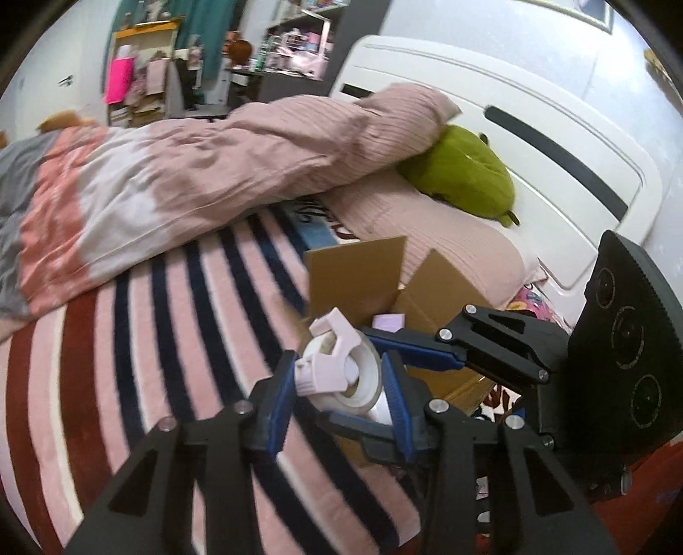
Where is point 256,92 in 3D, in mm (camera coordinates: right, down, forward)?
(-438, -1018, 1026)

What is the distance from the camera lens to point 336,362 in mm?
103

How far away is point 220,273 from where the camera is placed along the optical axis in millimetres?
398

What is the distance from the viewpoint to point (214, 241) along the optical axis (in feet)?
1.459

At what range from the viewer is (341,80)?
1.048 metres

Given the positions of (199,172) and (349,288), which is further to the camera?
(199,172)

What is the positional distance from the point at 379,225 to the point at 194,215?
1.164 ft

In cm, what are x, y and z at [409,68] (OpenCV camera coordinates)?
(27.6, -88.7, 75.0)

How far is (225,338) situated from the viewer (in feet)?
1.057

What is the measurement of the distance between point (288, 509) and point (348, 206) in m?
0.560

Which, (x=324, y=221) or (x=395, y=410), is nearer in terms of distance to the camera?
(x=395, y=410)

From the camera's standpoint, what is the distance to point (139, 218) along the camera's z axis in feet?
1.026

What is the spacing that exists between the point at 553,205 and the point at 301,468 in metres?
0.806

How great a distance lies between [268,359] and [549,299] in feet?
2.354

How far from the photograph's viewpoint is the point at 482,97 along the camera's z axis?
58.0 centimetres

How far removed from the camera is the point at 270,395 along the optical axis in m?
0.085

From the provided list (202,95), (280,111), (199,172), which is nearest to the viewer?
(199,172)
